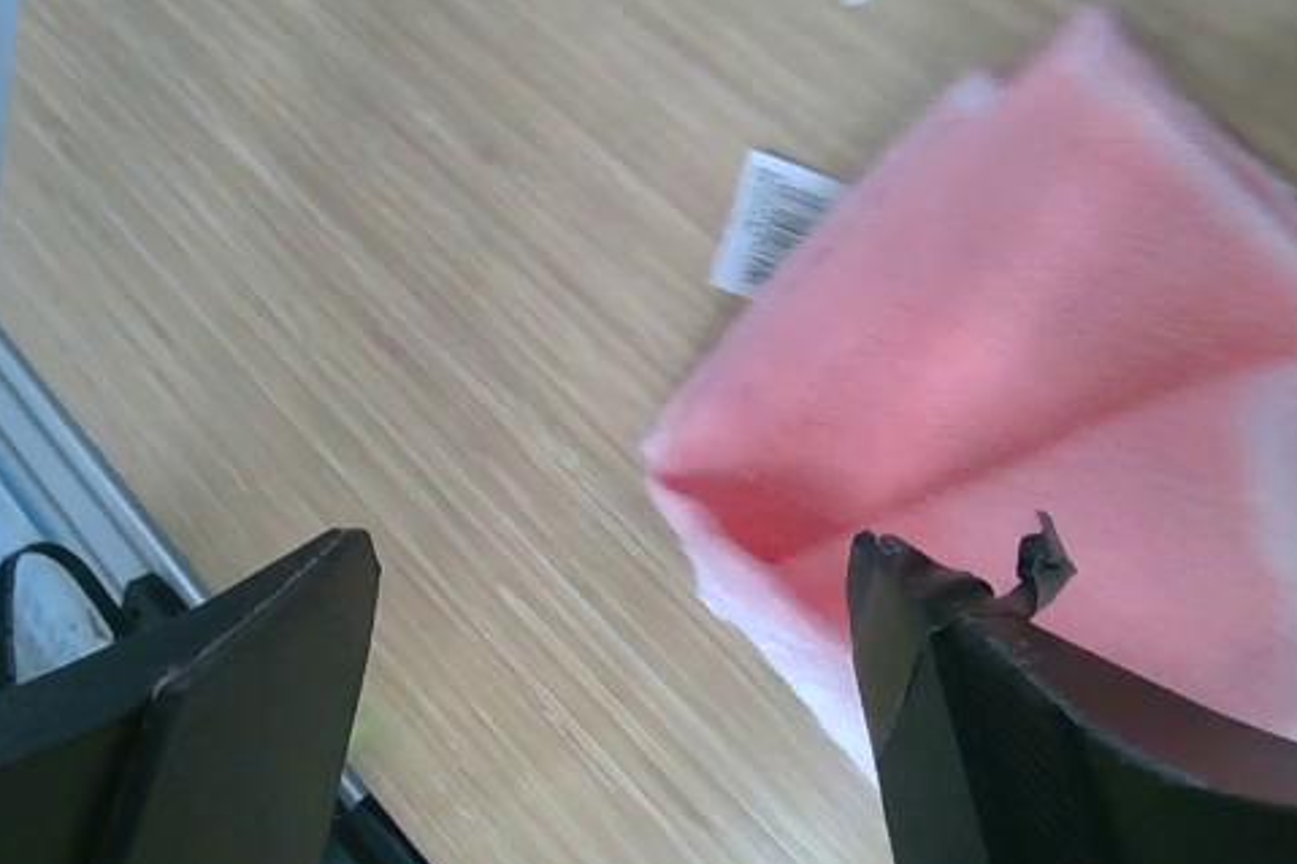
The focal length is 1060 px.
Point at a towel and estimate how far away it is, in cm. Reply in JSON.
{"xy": [1070, 310], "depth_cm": 17.6}
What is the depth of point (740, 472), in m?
0.21
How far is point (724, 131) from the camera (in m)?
0.22
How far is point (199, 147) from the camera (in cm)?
32.8
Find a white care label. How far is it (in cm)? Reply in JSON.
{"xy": [781, 201], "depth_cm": 21.5}
